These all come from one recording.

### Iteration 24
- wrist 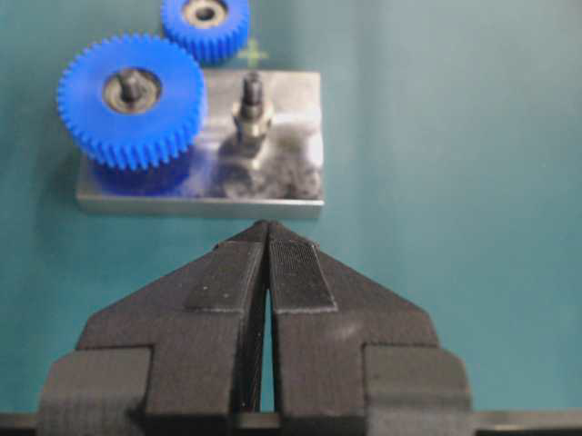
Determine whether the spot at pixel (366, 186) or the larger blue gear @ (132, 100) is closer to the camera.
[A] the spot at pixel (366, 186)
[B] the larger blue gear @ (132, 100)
B
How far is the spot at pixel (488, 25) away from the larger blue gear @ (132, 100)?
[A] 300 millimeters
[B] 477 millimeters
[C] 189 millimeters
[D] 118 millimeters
A

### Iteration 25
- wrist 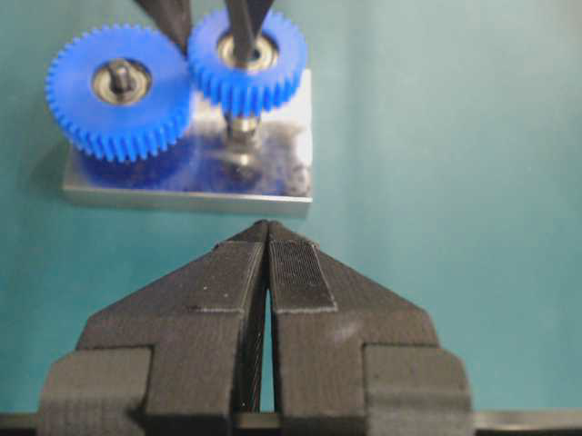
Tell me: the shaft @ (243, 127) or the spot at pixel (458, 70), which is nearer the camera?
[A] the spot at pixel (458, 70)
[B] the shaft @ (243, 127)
B
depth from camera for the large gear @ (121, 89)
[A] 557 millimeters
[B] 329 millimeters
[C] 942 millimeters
B

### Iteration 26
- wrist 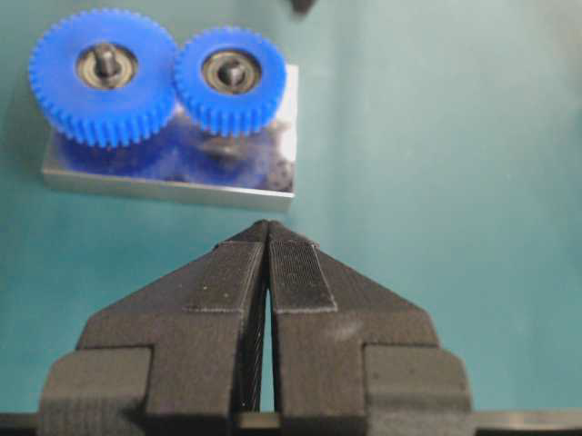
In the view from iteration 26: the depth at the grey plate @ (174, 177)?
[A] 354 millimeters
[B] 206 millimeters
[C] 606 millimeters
A
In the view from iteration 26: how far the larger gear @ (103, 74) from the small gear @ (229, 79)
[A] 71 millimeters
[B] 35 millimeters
A
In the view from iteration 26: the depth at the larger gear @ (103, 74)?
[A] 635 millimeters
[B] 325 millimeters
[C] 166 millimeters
B
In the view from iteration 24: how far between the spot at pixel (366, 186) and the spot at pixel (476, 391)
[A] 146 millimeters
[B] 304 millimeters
A
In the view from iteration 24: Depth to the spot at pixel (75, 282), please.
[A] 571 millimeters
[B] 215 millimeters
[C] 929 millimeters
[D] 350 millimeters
D
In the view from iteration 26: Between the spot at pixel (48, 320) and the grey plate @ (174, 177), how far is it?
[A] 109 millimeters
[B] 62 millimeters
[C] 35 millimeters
A
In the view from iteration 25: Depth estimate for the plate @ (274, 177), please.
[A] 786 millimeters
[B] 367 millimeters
B
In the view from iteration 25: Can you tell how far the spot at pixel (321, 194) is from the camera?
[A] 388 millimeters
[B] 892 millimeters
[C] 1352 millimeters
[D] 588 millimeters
A
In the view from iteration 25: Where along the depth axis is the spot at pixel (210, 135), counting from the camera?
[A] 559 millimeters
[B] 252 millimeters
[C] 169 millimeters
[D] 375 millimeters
D
